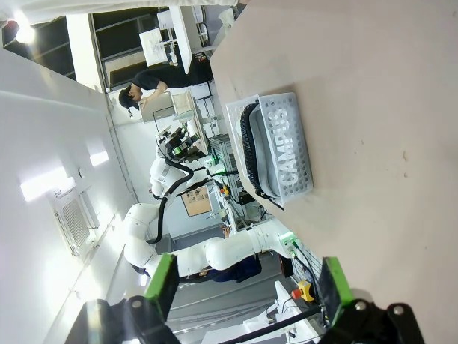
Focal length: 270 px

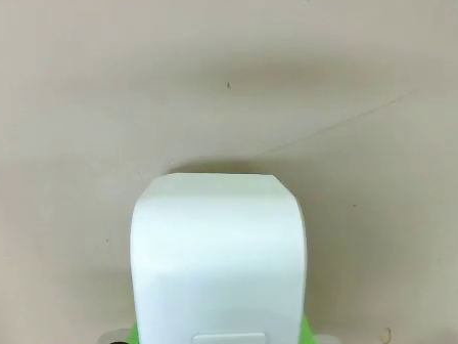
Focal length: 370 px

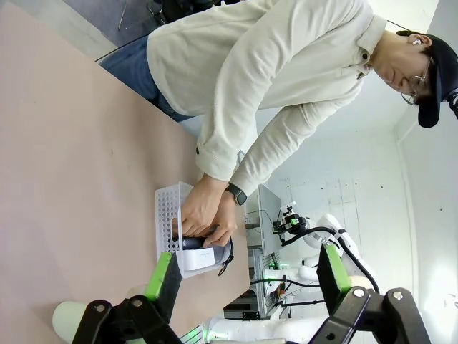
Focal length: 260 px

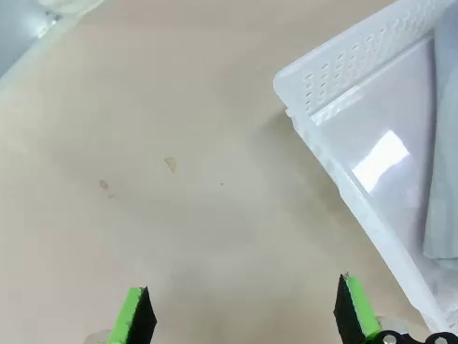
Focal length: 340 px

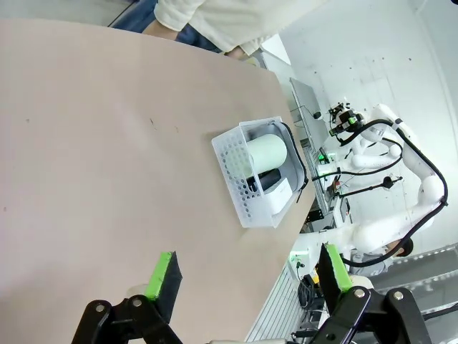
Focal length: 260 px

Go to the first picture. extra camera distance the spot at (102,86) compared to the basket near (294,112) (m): 4.53
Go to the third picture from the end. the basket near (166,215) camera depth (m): 0.57
